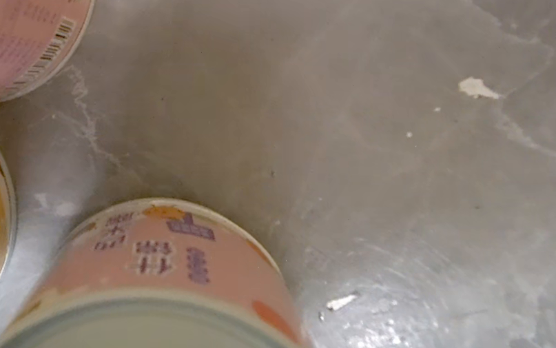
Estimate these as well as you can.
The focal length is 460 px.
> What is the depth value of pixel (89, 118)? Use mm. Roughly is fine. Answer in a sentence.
Along the camera's viewing axis, pixel (89, 118) is 132 millimeters out.
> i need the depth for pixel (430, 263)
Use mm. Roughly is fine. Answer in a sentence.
From the viewpoint of this photo, pixel (430, 263) is 154 millimeters away.
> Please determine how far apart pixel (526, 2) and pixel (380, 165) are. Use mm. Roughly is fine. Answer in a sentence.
Pixel (526, 2) and pixel (380, 165) are 56 millimeters apart.
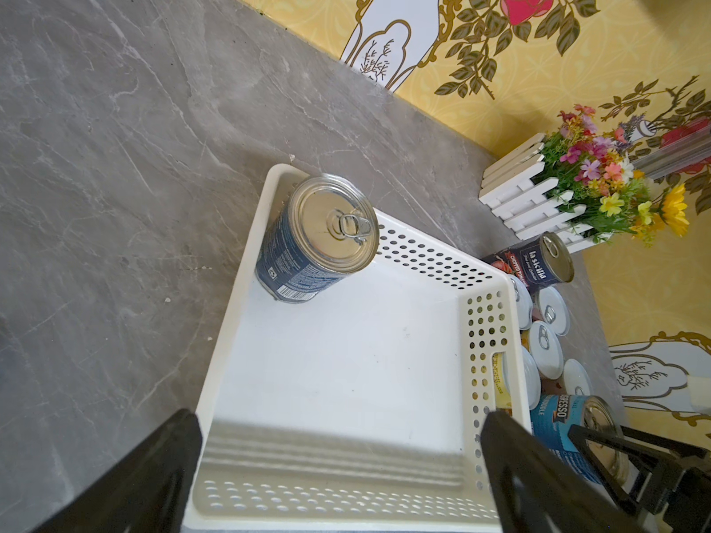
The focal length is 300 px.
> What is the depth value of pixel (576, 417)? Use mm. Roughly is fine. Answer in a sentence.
Along the camera's viewing axis, pixel (576, 417) is 356 millimeters out.
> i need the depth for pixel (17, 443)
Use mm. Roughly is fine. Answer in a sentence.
From the viewpoint of this photo, pixel (17, 443) is 191 millimeters away.
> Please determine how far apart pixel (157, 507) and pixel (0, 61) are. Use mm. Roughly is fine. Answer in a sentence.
Pixel (157, 507) and pixel (0, 61) are 392 millimeters apart.
